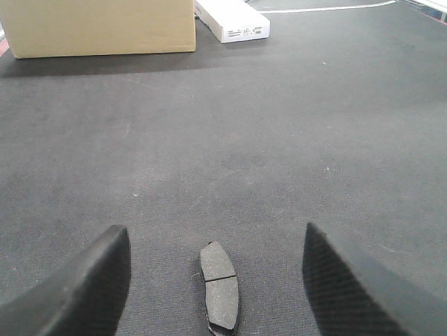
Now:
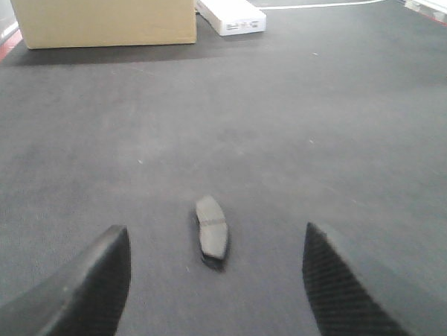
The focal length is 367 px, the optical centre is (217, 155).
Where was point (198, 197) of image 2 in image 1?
[203, 243]
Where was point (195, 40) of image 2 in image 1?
[194, 48]
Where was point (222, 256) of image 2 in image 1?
[232, 325]
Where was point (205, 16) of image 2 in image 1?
[205, 21]
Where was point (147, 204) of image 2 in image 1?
[143, 251]
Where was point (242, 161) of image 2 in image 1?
[251, 194]
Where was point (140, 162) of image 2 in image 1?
[136, 195]
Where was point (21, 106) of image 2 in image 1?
[4, 126]
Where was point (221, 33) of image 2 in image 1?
[222, 40]
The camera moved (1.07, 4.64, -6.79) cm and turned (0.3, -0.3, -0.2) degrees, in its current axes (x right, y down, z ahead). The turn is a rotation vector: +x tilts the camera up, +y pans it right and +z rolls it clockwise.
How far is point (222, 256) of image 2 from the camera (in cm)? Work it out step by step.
In image 1: (232, 325)
Lens distortion: small
Without the rotation = (232, 325) rotated by (-0.3, 0.3, 0.2) degrees = (233, 327)
Shift in y = 327 - 256 = 71 px
Pixels from centre = 327 - 155 = 172 px
Depth = (focal length · move down - pixels from centre · move ahead) / shift = (367 · 4.64 - 172 · (-6.79)) / 71 = (1702.88 - (-1167.88)) / 71 = 2870.76 / 71 = 40.4 cm
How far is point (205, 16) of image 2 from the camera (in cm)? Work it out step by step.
In image 1: (205, 21)
Lens distortion: small
Without the rotation = (205, 21) rotated by (-0.3, 0.3, 0.2) degrees = (207, 23)
Shift in y = 23 - 16 = 7 px, too small to triangulate
Depth by eye ≈ 120.5 cm
